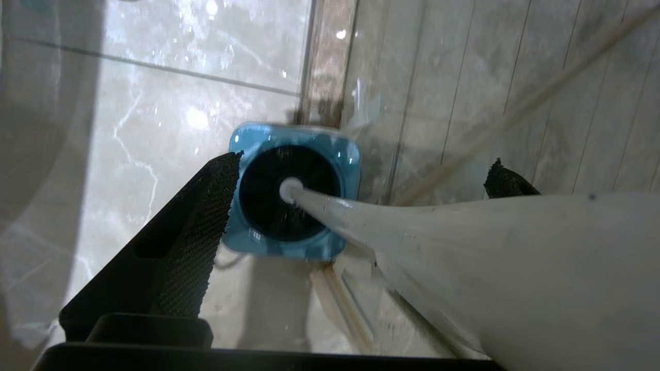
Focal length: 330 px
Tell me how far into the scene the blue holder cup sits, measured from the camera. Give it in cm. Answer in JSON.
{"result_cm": 26.7}

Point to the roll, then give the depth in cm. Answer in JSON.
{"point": null, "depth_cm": null}

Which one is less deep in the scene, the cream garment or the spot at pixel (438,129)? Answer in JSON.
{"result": null}

